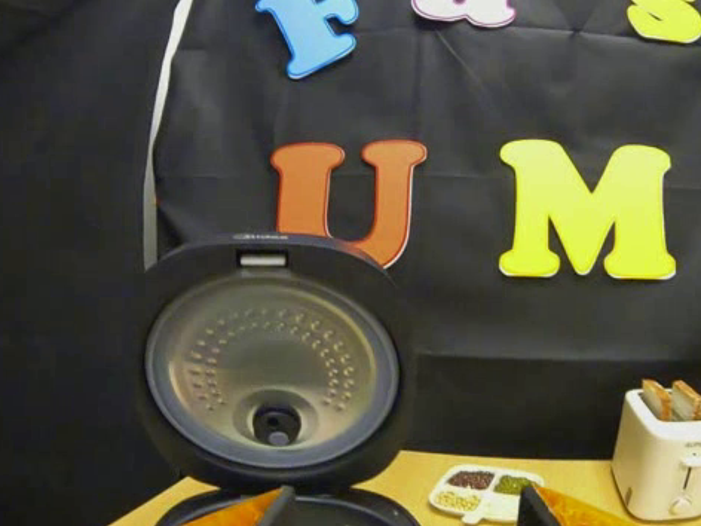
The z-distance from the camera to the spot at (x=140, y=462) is 89.9 cm.
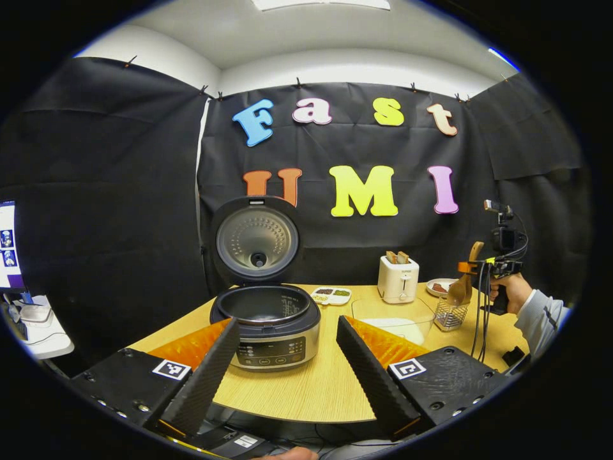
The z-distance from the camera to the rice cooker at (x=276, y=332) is 29.3 cm.
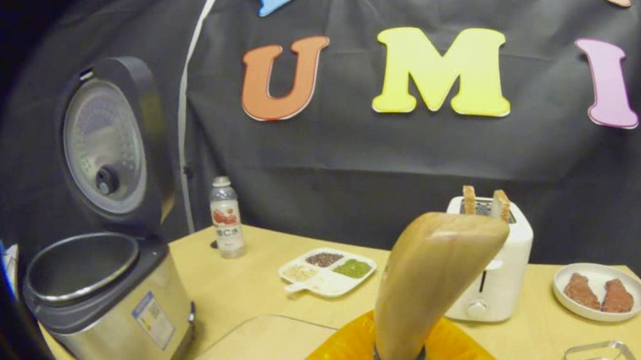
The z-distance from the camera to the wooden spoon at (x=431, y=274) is 6.7 cm.
